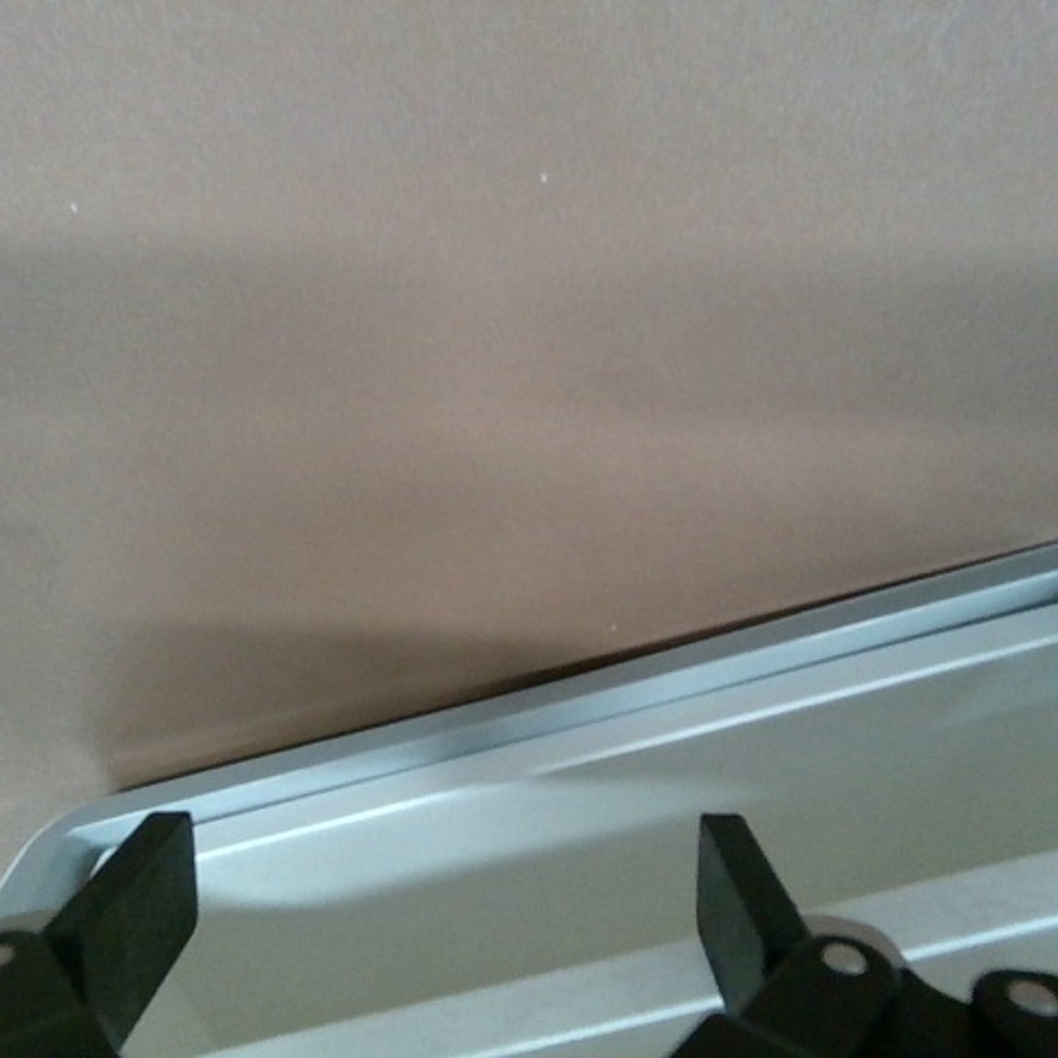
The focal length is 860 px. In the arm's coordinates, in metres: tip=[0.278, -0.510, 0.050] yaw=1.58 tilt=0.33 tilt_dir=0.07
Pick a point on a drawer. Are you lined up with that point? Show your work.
Drawer: pixel (560, 717)
Where the gripper would land: (453, 713)
Error right in the picture ~ 0.026 m
Error up in the picture ~ -0.001 m
Picture right, in the arm's axes = (cos(yaw), sin(yaw)) = (cos(1.58), sin(1.58)) = (-0.009, 1.000)
Picture up, in the arm's axes = (-sin(yaw), cos(yaw)) = (-1.000, -0.009)
Move = error right * picture right + error up * picture up = 0.026 * (-0.009, 1.000) + (-0.001) * (-1.000, -0.009) = (0.001, 0.026) m
Target = tip + move = (0.278, -0.510) + (0.001, 0.026) = (0.279, -0.484) m
Distance to move = sqrt(0.001**2 + 0.026**2) = 0.026 m
Lined up (within 0.02 m)? 0.026 >= 0.02, so no
